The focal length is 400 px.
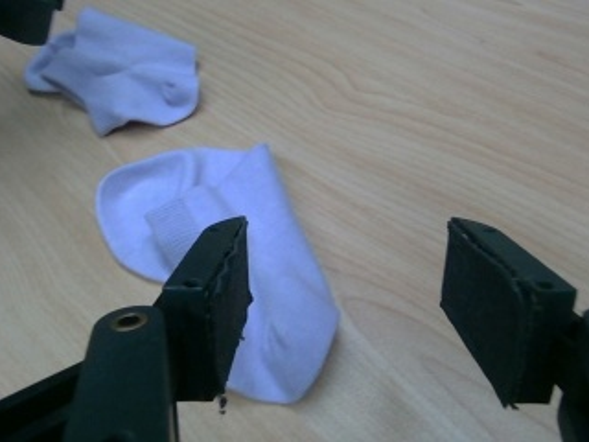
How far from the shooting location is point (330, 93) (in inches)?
9.85

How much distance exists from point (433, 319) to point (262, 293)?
0.229 ft

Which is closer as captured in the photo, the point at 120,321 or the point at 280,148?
the point at 120,321

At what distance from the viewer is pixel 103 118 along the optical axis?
0.235m

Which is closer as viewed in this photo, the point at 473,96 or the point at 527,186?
the point at 527,186

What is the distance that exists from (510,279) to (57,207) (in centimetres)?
21.5

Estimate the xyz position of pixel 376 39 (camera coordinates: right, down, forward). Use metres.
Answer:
(0.058, -0.129, 0.281)

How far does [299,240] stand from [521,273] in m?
0.106

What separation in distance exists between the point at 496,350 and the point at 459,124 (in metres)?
0.178

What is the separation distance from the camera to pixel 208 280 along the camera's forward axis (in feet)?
0.236

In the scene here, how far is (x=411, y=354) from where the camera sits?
0.152 meters

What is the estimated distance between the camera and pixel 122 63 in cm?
26.0

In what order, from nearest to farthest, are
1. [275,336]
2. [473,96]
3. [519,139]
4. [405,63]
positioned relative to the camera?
[275,336]
[519,139]
[473,96]
[405,63]

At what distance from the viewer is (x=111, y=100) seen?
0.786 feet

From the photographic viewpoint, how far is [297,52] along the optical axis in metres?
0.279

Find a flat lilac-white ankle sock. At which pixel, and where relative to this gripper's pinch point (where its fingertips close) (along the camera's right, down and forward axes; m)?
[280,249], offset (-0.019, 0.005, 0.054)

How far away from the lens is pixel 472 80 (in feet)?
0.810

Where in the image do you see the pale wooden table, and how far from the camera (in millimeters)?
(519, 111), 227 millimeters

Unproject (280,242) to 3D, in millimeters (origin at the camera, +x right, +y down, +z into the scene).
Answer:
(-6, 9, 167)
